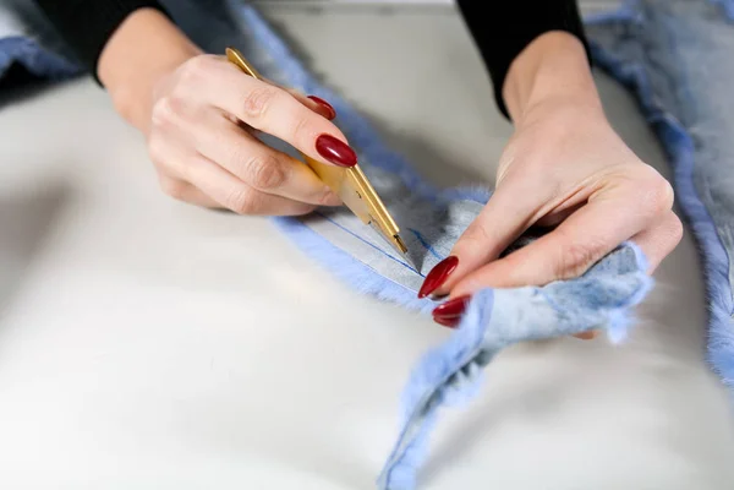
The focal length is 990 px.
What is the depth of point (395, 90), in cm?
54.8
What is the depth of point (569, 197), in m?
0.396
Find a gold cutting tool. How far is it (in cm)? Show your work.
Position in the image: (346, 183)
Opposite edges: (226, 48), (412, 266)
Size in pixels = sqrt((412 - 226)^2 + (266 - 48)^2) = 287 px
Physical size: about 11.5 cm
Distance from the camera = focal length * physical size / size in pixels = 990 * 11.5 / 287 = 39.7 cm
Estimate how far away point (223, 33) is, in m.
0.568
